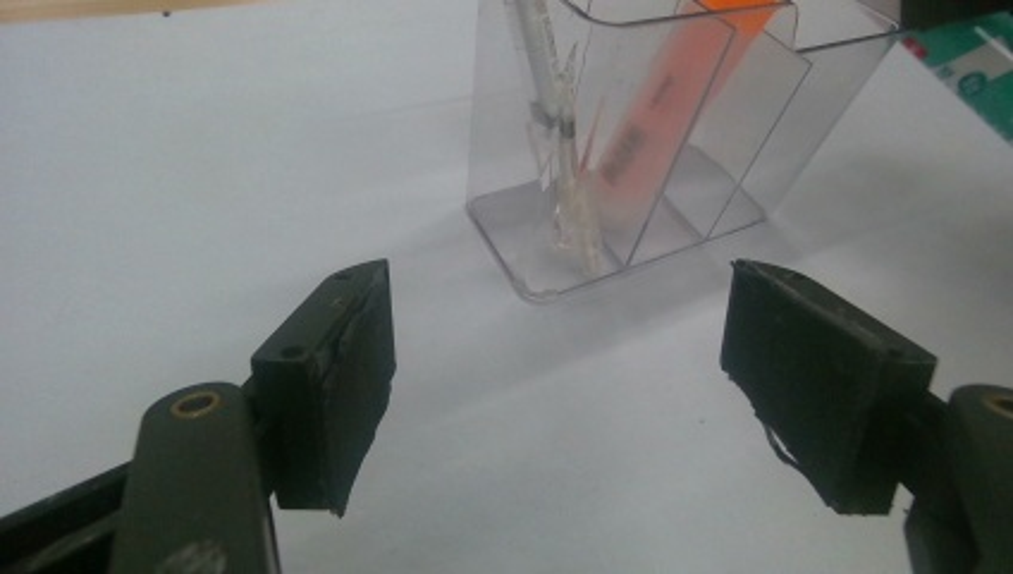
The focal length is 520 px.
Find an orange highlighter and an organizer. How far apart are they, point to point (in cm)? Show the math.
Orange highlighter: pixel (698, 51), depth ≈ 13.1 cm
Organizer: pixel (660, 104), depth ≈ 14.1 cm
Gap in the image plane ≈ 1.2 cm
Depth gap = 14.1 - 13.1 = 1.0 cm
Distance = √(gap in the image plane² + depth gap²) = √(1.2² + 1.0²) = 1.6 cm
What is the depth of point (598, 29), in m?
0.116
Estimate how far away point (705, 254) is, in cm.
21.6
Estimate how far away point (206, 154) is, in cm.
22.2
